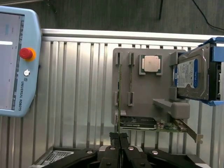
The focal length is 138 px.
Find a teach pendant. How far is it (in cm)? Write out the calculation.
Location: (14, 59)
Edges: (20, 8), (20, 116)
Apparent span = 116 - 8 = 108 px
Physical span ≈ 29.2 cm
Depth = focal length * physical span / apparent span = 138 * 29.2 / 108 = 37.3 cm
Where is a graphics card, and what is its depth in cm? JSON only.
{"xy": [138, 123], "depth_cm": 31.8}
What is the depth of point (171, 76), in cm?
38.6
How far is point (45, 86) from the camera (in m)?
0.40
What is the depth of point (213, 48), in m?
0.23
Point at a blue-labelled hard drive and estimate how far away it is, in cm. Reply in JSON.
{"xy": [191, 75], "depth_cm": 29.0}
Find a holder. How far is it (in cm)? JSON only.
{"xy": [144, 94], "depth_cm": 38.8}
